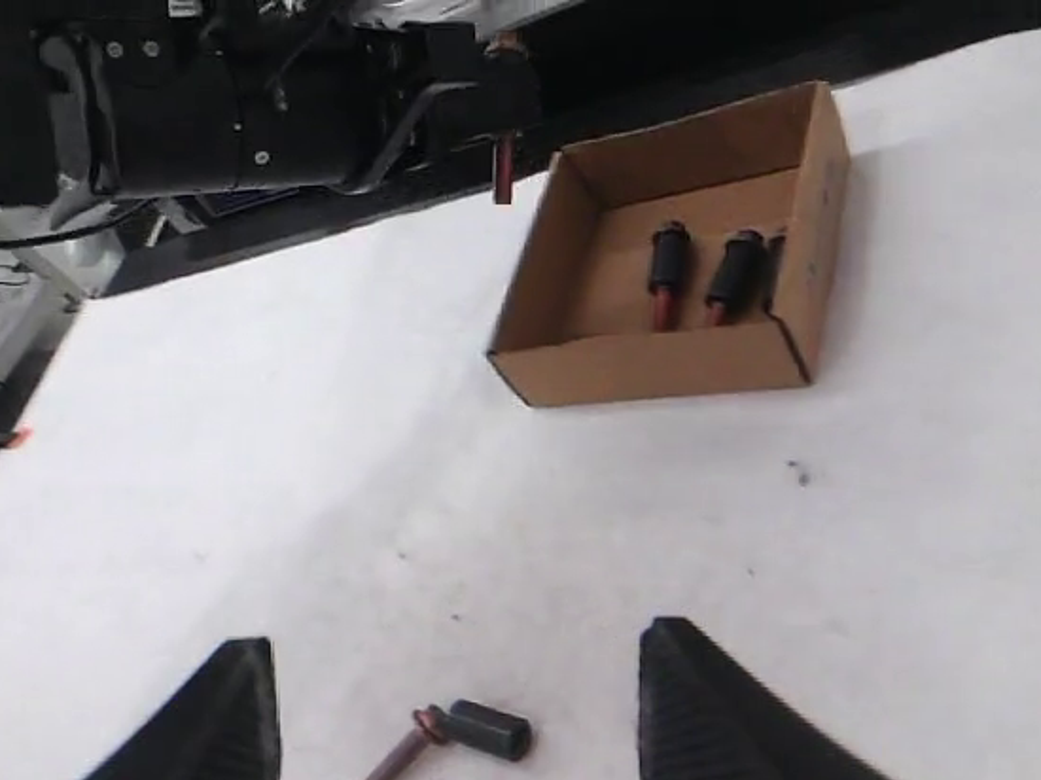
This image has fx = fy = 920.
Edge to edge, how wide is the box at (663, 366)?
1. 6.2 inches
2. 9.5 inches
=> 1
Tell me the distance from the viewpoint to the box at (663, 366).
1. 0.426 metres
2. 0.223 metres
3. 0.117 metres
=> 1
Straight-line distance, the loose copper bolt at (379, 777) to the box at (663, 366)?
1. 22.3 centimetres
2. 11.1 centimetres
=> 1
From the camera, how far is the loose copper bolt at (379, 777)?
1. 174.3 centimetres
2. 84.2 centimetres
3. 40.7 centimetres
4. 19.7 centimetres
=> 3
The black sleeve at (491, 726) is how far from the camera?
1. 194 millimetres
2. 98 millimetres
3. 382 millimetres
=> 3
